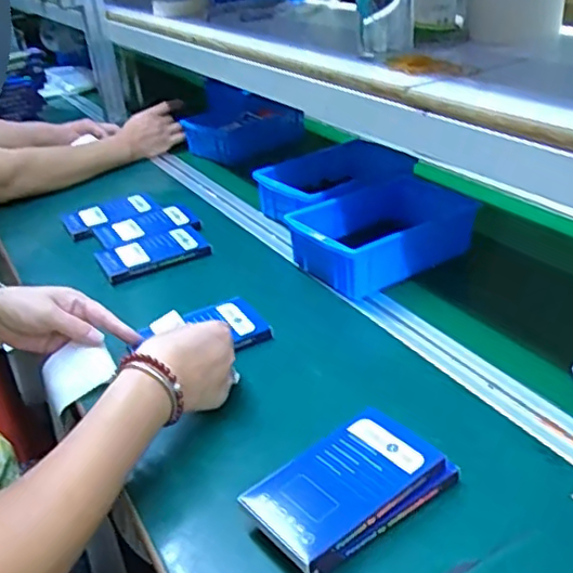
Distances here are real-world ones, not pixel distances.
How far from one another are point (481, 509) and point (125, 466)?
0.848 feet

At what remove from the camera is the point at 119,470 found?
0.480 meters

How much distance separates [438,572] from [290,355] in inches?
10.35

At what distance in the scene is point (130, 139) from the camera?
118.2 centimetres

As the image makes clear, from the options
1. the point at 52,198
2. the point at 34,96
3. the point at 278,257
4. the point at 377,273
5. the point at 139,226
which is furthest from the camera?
the point at 34,96

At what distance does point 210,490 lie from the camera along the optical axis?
53.0 centimetres

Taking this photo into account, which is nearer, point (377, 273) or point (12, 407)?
point (377, 273)

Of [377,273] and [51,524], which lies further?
[377,273]

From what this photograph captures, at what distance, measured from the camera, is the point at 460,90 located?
2.397 feet

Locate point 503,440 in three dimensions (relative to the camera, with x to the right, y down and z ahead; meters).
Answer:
(0.173, 0.123, 0.536)

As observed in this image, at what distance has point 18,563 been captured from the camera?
15.82 inches

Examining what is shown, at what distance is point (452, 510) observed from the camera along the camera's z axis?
1.574ft

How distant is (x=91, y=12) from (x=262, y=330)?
867 millimetres

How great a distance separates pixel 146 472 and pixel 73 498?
118mm

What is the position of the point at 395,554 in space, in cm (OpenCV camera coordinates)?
(7.4, 18.0, 45.2)

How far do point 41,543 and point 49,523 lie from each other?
0.012 meters

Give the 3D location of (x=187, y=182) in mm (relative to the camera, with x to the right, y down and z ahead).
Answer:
(-163, -172, 1104)

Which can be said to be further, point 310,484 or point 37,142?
point 37,142

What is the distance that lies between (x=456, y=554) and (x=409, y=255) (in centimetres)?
36.6

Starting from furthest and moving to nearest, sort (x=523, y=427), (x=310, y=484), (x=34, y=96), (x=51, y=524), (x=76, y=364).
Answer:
(x=34, y=96)
(x=76, y=364)
(x=523, y=427)
(x=310, y=484)
(x=51, y=524)

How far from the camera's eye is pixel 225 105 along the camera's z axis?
48.61 inches

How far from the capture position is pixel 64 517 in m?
0.432

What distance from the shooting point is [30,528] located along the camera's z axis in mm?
413
